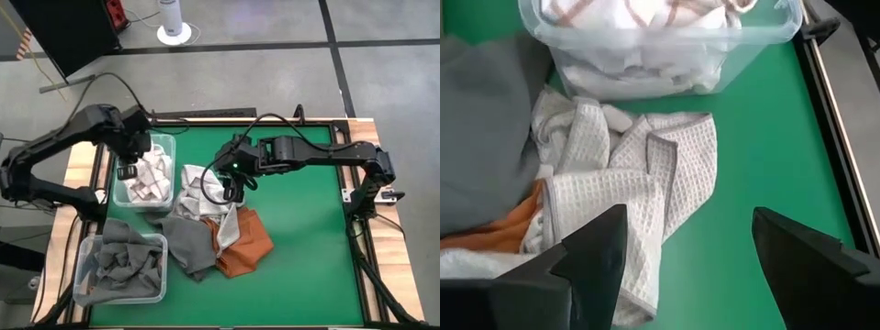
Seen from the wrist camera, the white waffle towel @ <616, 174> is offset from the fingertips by 6.3 centimetres left.
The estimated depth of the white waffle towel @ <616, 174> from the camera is 31.7 centimetres.
